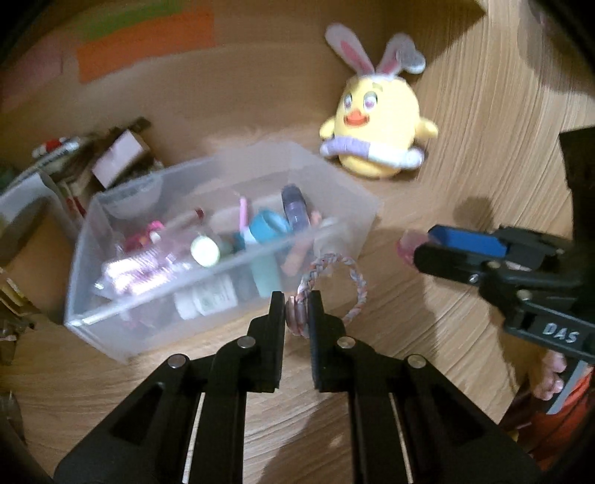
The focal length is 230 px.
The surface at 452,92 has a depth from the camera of 24 cm.
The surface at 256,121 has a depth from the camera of 34 cm.
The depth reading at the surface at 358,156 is 31 cm.
